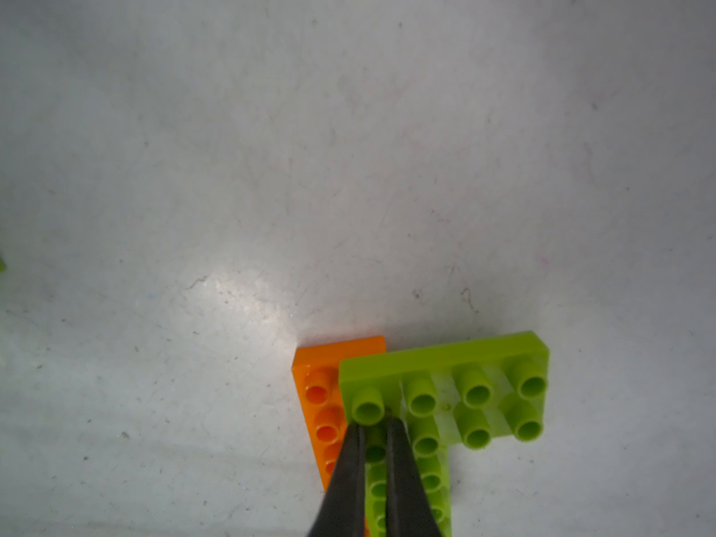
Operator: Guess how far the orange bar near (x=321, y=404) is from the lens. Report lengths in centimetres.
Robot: 9.7
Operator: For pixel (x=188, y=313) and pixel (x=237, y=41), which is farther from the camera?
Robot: pixel (x=188, y=313)
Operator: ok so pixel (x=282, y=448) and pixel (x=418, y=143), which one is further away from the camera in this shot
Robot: pixel (x=282, y=448)
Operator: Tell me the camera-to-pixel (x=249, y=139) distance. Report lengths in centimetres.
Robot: 8.3
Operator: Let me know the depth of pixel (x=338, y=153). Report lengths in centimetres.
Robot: 8.4
